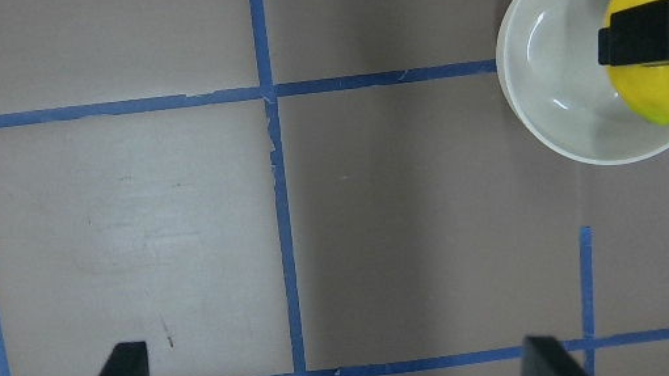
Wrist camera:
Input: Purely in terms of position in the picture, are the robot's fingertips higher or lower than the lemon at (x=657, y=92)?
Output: lower
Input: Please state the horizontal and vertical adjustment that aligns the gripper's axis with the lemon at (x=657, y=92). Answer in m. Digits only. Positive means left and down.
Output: [-0.193, -0.060]
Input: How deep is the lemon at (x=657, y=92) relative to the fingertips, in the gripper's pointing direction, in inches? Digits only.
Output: 7.3
